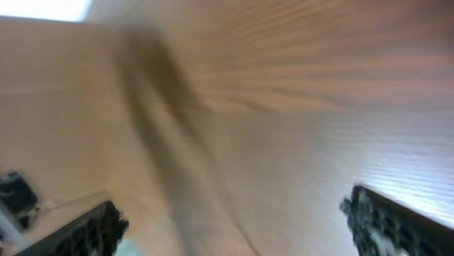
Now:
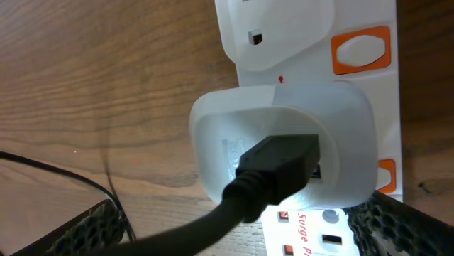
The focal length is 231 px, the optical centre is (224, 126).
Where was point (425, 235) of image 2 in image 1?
on the gripper
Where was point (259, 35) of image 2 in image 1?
out of view
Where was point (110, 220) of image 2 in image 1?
on the gripper
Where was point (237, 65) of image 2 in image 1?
out of view
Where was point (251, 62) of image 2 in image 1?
out of view
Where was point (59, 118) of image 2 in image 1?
out of view
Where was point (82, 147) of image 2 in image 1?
out of view
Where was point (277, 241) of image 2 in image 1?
out of view
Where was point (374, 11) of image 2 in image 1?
out of view
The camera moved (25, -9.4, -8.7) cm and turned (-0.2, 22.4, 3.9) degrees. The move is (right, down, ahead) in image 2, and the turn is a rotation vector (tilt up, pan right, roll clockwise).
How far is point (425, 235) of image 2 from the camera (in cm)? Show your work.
Same point in image 1: it moves with the camera, so can't triangulate
Depth by eye ≈ 5.9 cm
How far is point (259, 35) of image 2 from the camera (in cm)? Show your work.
Same point in image 1: out of view, so can't triangulate
Depth by eye ≈ 9.9 cm
